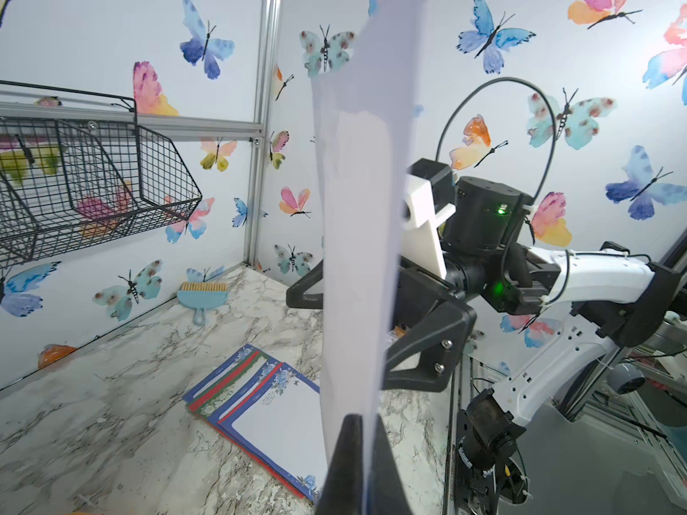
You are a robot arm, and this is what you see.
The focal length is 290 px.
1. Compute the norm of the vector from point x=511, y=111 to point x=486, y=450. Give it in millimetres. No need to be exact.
637 mm
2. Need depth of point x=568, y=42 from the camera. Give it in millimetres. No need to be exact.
542 mm
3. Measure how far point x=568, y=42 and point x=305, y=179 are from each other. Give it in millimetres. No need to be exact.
652 mm
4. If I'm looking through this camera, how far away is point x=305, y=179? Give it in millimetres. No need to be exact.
856 mm
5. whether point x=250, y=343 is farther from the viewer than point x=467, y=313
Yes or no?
yes
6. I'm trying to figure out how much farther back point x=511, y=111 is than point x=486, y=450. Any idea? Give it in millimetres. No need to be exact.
117 mm
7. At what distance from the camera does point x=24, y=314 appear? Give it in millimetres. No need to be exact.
483 mm
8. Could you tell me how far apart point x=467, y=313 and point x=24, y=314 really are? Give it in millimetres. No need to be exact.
662 mm
